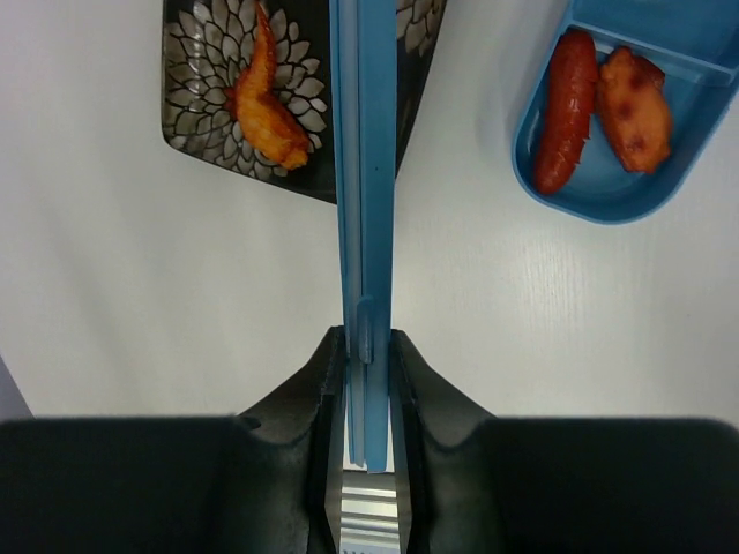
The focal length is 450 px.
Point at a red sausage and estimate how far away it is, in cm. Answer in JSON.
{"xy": [573, 66], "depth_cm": 26.3}
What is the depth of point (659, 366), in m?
0.352
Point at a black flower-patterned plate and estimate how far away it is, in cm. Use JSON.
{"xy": [209, 35], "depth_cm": 32.8}
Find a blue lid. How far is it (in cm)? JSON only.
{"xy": [363, 23], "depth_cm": 9.2}
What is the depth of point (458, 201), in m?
0.342
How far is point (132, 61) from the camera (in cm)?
36.3
